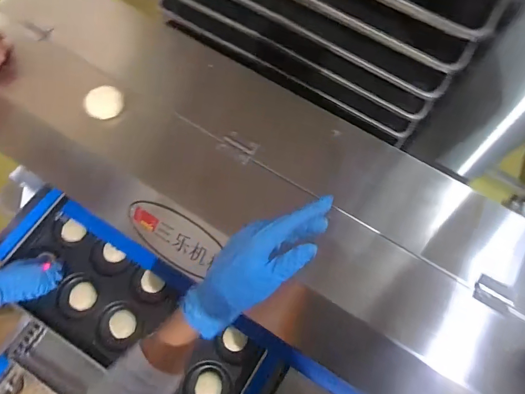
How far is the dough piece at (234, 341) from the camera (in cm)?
81.9
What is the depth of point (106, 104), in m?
0.598
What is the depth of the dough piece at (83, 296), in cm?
86.4
